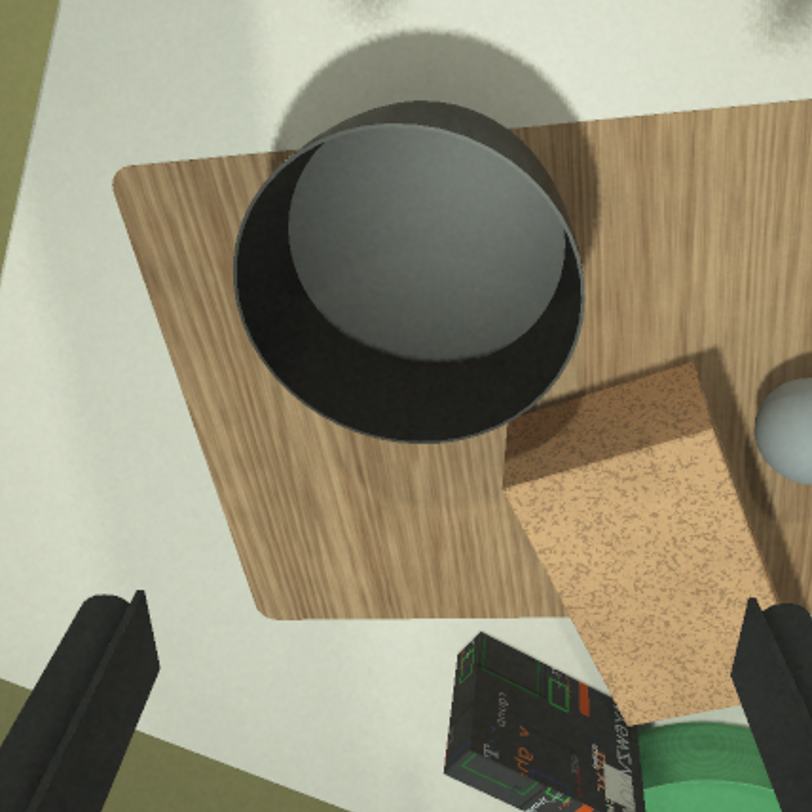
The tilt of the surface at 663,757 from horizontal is 84 degrees.
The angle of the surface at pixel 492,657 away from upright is 0 degrees.
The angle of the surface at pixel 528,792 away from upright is 89 degrees.
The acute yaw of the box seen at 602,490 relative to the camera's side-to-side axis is 63 degrees.
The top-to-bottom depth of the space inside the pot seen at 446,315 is 48 millimetres.
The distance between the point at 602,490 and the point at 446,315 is 93 millimetres.
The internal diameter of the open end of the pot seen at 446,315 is 118 millimetres.
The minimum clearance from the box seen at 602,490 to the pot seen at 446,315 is 32 millimetres.
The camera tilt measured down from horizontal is 55 degrees.
